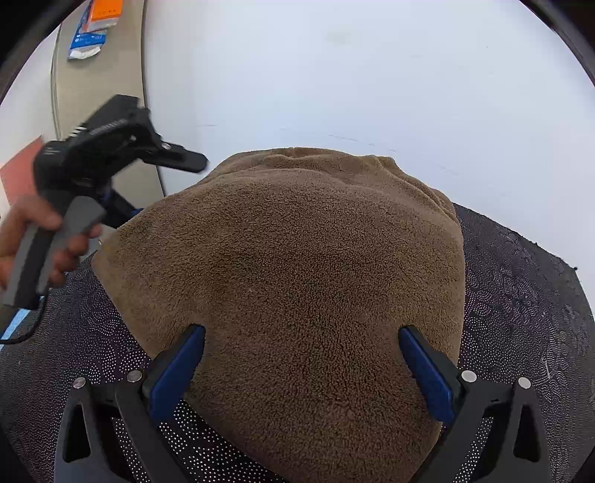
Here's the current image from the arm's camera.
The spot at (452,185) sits 37 centimeters from the camera.
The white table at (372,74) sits 32 centimeters from the camera.
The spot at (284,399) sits 8 centimeters from the camera.
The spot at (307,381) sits 9 centimeters from the camera.
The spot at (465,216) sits 37 centimeters from the camera.
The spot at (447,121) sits 31 centimeters from the camera.
